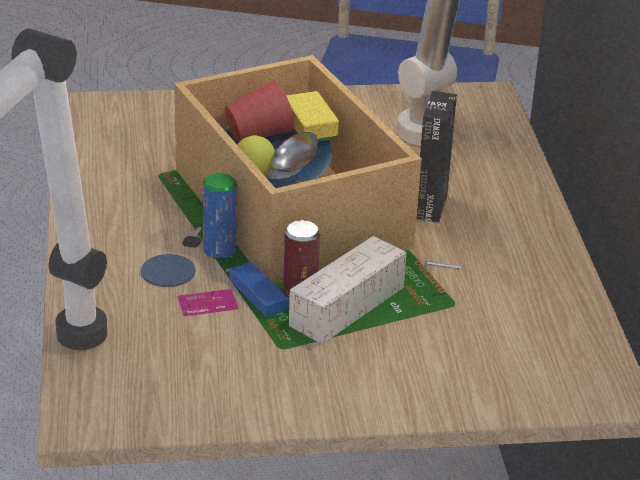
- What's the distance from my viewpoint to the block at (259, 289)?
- Approximately 2.45 metres.
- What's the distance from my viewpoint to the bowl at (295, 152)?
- Approximately 2.61 metres.
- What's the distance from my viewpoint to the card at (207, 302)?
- Approximately 2.46 metres.
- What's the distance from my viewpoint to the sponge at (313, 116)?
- Approximately 2.67 metres.
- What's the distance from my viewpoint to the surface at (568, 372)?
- Approximately 2.35 metres.
